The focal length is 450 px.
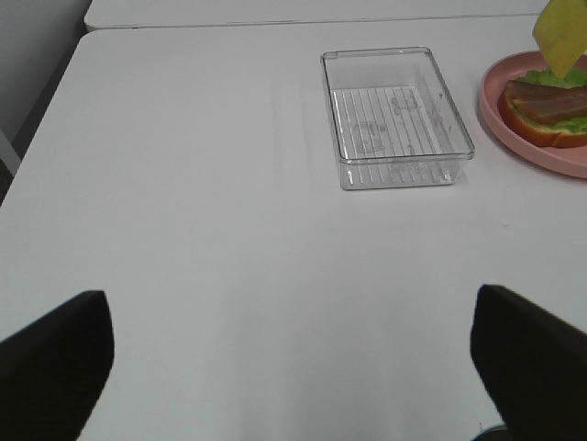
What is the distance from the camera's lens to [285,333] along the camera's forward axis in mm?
376

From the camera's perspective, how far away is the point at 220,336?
0.375 m

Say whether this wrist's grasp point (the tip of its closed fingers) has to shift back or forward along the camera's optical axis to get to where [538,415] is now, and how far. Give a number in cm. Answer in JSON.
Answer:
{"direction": "back", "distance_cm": 2.7}

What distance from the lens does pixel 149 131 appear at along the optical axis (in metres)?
0.541

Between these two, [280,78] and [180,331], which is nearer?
[180,331]

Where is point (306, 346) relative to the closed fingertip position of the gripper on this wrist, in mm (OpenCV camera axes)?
(12, 87, 248)

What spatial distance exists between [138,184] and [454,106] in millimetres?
349

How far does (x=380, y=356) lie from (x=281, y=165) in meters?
0.230

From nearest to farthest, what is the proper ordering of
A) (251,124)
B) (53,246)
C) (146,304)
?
(146,304), (53,246), (251,124)

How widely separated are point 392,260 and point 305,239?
8.3 centimetres

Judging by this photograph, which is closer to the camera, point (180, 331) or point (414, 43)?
point (180, 331)

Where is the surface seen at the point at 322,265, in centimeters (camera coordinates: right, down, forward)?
(2.8, 6.0, 41.9)

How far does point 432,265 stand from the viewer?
0.417m

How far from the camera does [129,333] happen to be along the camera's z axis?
378mm

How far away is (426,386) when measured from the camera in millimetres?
348

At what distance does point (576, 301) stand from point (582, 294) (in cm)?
1.1

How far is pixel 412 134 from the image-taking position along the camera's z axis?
1.747 ft

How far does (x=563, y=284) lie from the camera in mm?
403

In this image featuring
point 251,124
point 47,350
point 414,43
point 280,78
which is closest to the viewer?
point 47,350

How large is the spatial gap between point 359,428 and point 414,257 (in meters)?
0.159

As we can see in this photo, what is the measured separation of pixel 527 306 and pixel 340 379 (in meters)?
0.273

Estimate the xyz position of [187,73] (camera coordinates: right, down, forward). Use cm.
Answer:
(-14.1, -17.1, 61.5)

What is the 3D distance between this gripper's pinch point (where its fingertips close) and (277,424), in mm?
248

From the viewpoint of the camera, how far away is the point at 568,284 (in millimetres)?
403

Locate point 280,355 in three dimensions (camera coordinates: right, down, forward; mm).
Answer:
(-9, 124, 365)

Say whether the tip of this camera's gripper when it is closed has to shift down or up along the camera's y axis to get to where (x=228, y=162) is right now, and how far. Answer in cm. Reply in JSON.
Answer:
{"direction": "up", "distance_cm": 7.5}

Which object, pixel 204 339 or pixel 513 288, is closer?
pixel 204 339
